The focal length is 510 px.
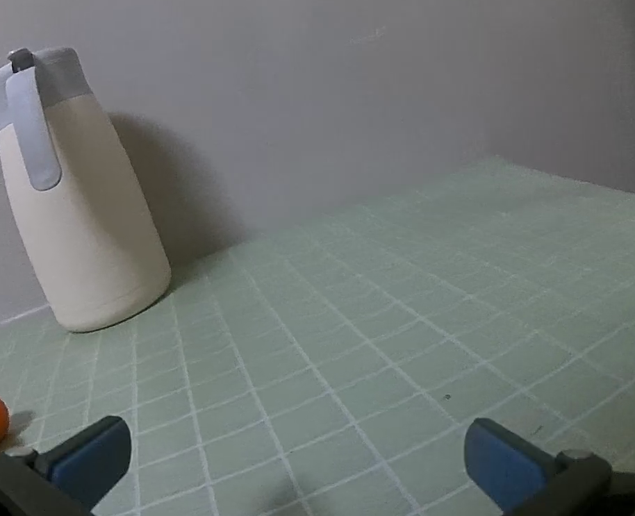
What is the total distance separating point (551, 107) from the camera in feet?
2.335

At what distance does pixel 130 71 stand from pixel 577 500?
0.600 metres

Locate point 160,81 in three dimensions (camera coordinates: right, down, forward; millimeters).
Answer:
(-179, -208, 560)

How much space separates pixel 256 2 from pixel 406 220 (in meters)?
0.318

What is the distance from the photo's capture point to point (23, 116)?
0.367 metres

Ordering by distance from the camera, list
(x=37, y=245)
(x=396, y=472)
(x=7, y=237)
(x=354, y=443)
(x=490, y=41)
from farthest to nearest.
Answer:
(x=490, y=41)
(x=7, y=237)
(x=37, y=245)
(x=354, y=443)
(x=396, y=472)

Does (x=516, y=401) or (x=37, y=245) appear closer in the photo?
(x=516, y=401)

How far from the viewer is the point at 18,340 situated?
511mm

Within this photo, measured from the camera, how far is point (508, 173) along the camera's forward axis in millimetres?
601

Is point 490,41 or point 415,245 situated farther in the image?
point 490,41

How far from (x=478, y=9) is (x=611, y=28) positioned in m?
0.287

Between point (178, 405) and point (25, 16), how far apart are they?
0.499m

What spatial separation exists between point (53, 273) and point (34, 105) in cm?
16.3

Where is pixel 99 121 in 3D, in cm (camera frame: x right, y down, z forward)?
(-20.5, -13.3, 45.2)

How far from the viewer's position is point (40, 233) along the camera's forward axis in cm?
43.4

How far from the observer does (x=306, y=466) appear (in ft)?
0.730

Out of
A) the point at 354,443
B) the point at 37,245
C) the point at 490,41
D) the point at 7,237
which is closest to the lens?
the point at 354,443

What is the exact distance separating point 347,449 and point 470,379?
0.242 ft

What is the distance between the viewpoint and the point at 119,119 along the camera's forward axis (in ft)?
1.824

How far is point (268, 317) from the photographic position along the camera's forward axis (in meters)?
0.392

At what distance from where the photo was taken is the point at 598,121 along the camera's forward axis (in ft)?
2.438

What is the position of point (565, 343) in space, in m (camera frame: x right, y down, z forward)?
(0.133, 0.043, 0.253)

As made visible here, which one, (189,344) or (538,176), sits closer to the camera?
(189,344)
